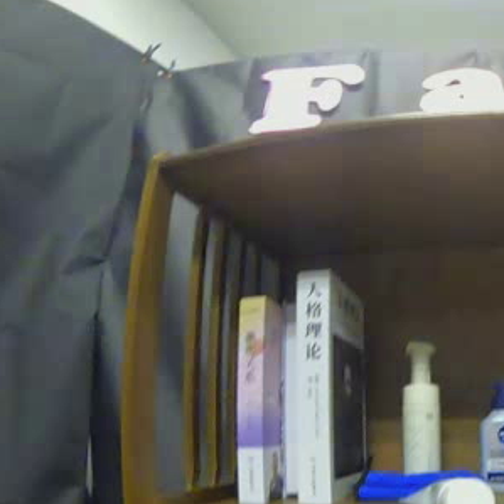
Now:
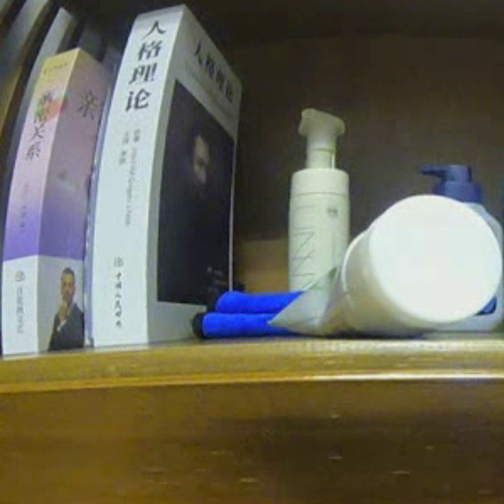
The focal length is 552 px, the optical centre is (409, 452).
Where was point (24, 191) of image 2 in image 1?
[248, 404]
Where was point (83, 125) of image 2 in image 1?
[274, 354]
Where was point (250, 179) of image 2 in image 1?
[373, 372]
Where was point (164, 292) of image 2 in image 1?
[337, 472]
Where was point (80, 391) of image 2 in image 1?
out of view
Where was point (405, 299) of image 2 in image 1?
out of view
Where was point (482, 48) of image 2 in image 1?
out of view
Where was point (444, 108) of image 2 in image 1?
[502, 319]
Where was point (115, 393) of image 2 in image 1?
out of view
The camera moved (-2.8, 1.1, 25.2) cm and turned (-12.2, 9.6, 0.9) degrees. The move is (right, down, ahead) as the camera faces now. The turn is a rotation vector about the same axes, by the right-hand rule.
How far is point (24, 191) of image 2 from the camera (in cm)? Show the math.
Match in image 1: (248, 404)
Lens distortion: too large to triangulate
Depth ~ 22.2 cm
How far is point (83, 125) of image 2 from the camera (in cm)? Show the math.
Match in image 1: (274, 354)
Lens distortion: too large to triangulate
Depth ~ 23.5 cm
